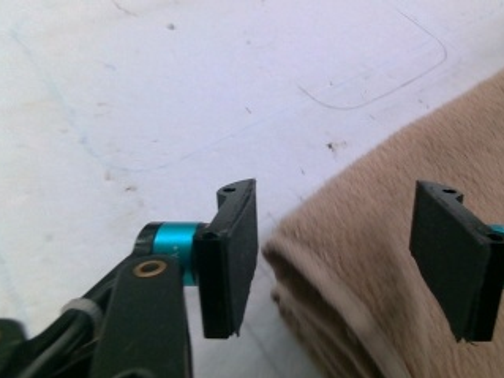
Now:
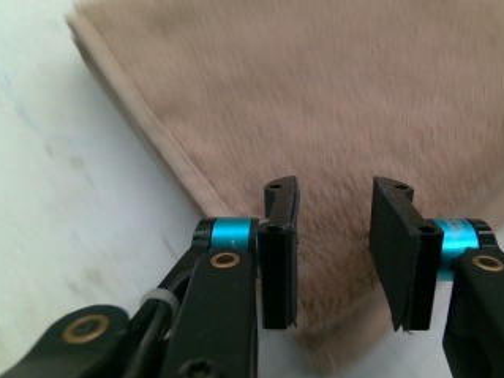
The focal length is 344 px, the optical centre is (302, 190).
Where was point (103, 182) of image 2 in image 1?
[153, 207]
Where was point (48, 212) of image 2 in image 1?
[108, 230]
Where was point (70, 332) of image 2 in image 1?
on the gripper
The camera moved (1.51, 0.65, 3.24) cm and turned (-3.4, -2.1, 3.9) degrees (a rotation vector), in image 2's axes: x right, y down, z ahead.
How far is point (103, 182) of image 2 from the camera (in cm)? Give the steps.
Same point in image 1: (153, 207)
Lens distortion: small
With the camera's turn undone = (153, 207) rotated by (3.4, 2.1, -3.9) degrees = (169, 196)
Parallax in x = 169 − 103 = 66 px
Pixels from centre = 169 − 302 = -133 px
Depth = (focal length × move right − pixels from centre × move ahead) / parallax = (344 × 1.51 − (-133) × 3.24) / 66 = (519.44 − (-430.92)) / 66 = 950.36 / 66 = 14.4 cm
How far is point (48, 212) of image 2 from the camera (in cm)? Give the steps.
Same point in image 1: (108, 230)
Lens distortion: small
With the camera's turn undone = (108, 230) rotated by (3.4, 2.1, -3.9) degrees = (128, 221)
Parallax in x = 128 − 48 = 80 px
Pixels from centre = 128 − 302 = -174 px
Depth = (focal length × move right − pixels from centre × move ahead) / parallax = (344 × 1.51 − (-174) × 3.24) / 80 = (519.44 − (-563.76)) / 80 = 1083.2 / 80 = 13.5 cm
